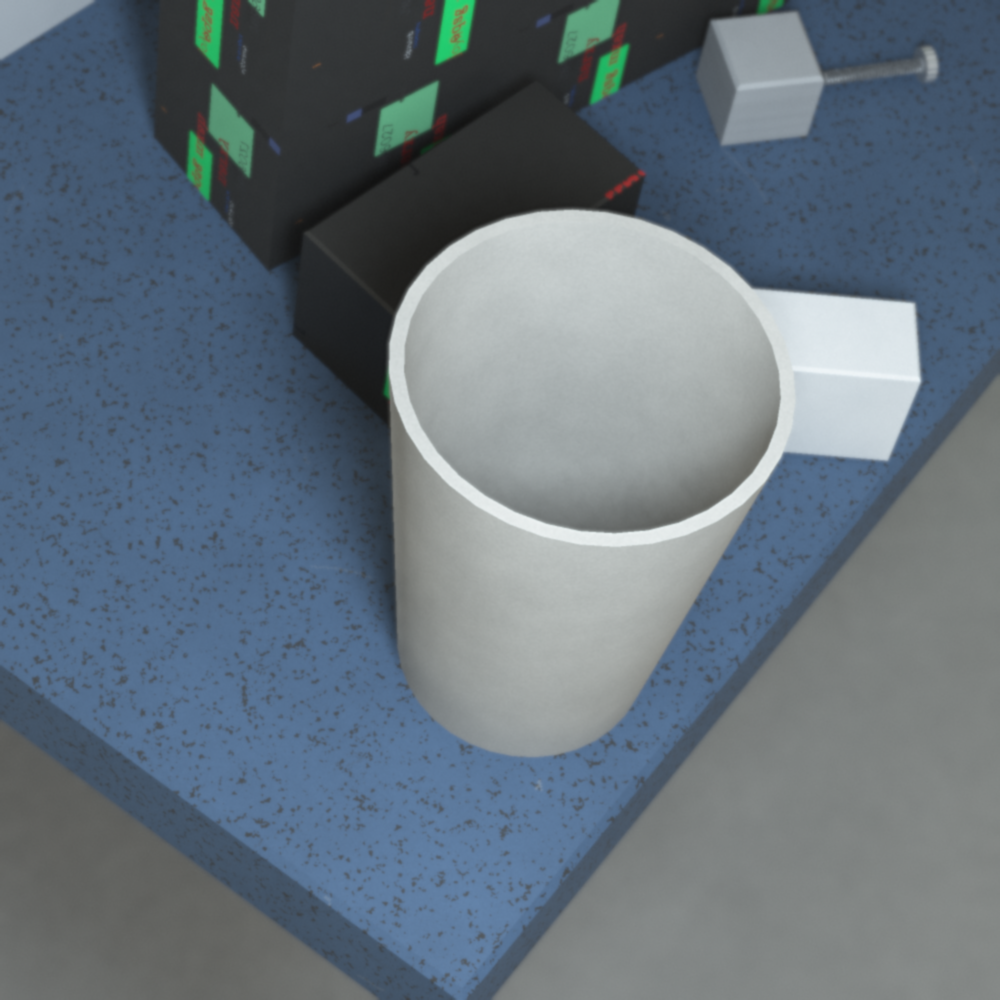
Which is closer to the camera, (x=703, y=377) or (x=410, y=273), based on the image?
(x=703, y=377)

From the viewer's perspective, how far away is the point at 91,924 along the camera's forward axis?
1404 mm

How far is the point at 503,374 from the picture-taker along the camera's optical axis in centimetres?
65.8

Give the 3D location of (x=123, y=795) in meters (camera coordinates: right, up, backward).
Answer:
(-0.085, -0.067, -0.686)

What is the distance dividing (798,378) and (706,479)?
67mm

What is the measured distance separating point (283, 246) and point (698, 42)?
0.134m

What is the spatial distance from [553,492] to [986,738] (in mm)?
868

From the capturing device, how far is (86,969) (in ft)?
4.567

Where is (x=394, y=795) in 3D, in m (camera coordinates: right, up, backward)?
(-0.023, -0.065, -0.671)

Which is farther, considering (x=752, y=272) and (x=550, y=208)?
(x=752, y=272)

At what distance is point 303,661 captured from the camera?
0.686 m

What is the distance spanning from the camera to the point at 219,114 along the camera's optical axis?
723 millimetres

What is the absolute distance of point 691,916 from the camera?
1.445 m

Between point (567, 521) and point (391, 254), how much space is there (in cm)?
7.4

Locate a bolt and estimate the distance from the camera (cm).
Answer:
[916, 65], 80.1 cm

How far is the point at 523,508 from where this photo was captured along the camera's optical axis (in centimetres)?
69.7

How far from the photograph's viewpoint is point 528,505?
27.40 inches

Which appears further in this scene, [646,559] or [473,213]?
[473,213]
